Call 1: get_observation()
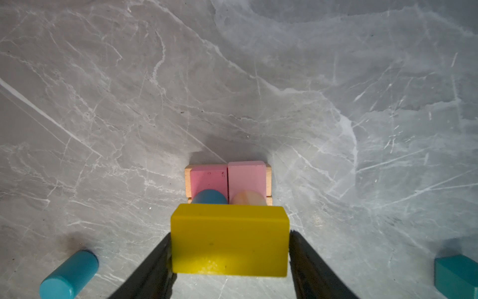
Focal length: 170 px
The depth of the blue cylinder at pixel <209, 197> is 120 millimetres.
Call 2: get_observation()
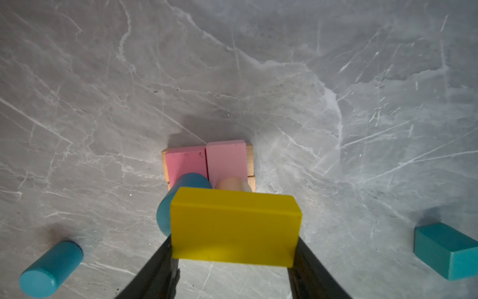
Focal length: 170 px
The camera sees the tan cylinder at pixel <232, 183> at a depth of 114 millimetres.
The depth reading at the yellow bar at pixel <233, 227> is 78 millimetres.
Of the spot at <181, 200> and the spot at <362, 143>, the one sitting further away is the spot at <362, 143>.
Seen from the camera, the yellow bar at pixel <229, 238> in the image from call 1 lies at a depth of 85 millimetres.
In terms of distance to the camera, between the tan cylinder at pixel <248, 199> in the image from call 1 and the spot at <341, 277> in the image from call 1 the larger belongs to the spot at <341, 277> in the image from call 1.
